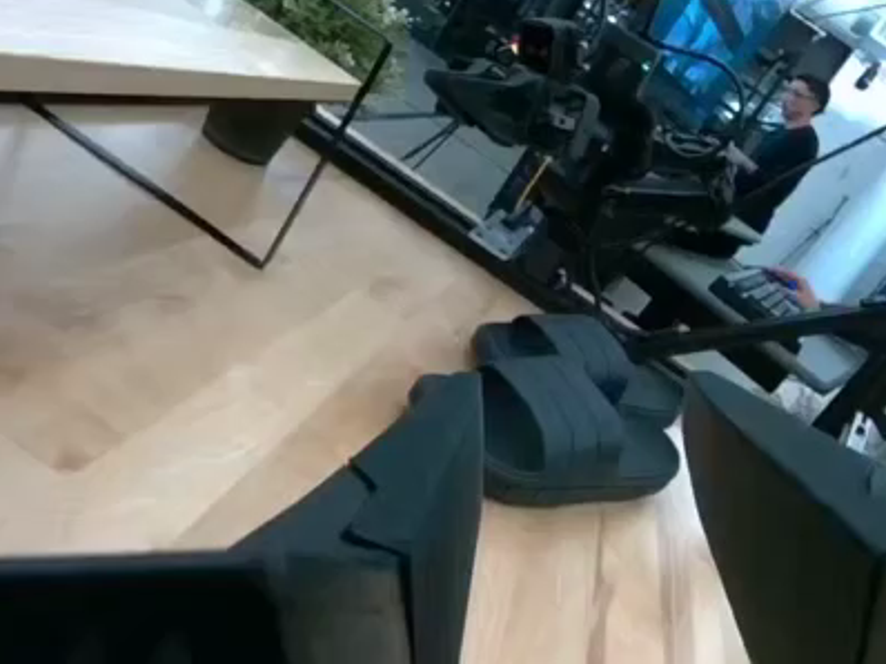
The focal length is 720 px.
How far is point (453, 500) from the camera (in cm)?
7.5
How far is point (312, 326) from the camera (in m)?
0.485
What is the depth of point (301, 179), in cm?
70.7
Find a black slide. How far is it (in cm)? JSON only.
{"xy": [573, 453], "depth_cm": 45.3}
